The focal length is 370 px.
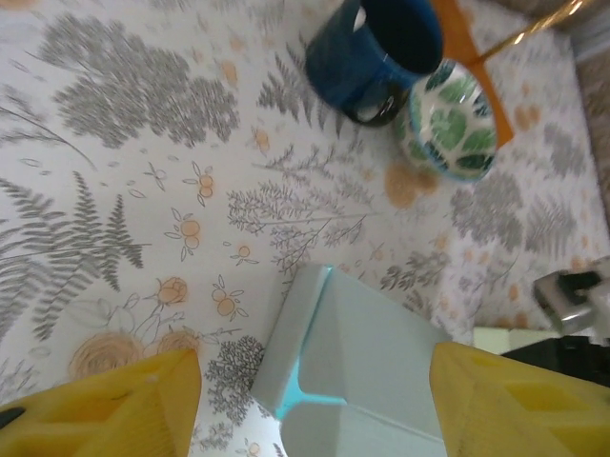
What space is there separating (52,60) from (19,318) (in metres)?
0.16

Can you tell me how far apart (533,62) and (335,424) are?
62.5 centimetres

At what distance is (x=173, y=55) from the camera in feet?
0.90

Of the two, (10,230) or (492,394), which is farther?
(10,230)

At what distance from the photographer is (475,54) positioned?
1.485 ft

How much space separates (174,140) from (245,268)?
0.10 metres

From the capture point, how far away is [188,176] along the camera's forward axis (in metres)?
0.27

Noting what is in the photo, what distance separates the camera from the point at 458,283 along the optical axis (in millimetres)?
402

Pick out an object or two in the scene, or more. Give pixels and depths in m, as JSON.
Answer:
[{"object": "box", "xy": [381, 371], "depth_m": 0.223}]

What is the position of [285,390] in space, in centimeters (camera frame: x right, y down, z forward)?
(-1.4, 10.0, 22.8)

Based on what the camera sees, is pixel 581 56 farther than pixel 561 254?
Yes

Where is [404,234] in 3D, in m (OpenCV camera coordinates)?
(0.096, 0.006, 0.370)

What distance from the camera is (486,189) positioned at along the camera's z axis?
45.5 centimetres

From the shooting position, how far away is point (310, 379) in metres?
0.21

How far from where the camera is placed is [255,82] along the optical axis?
1.004 ft

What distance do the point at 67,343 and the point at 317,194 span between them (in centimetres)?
20.7

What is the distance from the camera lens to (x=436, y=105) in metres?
0.40

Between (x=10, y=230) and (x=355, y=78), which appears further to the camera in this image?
(x=355, y=78)
